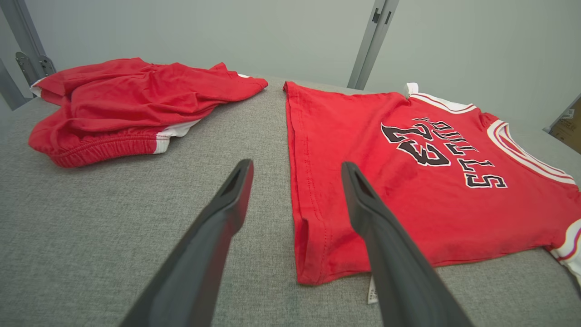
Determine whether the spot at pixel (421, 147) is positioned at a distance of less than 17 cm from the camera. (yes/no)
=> No
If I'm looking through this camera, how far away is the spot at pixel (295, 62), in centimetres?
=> 65.5 cm
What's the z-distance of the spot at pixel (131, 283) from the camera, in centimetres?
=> 14.0 cm
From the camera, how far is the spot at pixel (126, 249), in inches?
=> 6.0 in
